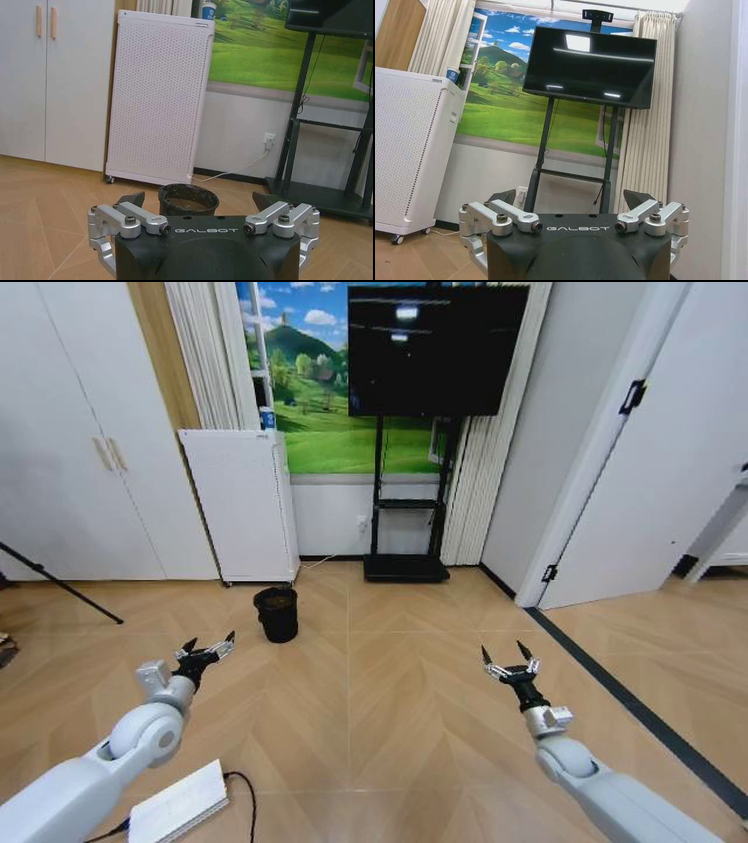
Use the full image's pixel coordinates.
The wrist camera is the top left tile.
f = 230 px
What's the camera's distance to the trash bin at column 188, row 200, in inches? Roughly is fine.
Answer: around 40 inches
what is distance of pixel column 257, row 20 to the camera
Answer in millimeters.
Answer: around 1679 millimeters
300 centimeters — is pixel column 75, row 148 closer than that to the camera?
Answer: yes
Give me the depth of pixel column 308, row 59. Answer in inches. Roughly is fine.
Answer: around 62 inches
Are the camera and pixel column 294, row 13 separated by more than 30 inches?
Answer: yes
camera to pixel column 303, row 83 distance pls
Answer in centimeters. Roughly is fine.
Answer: around 161 centimeters
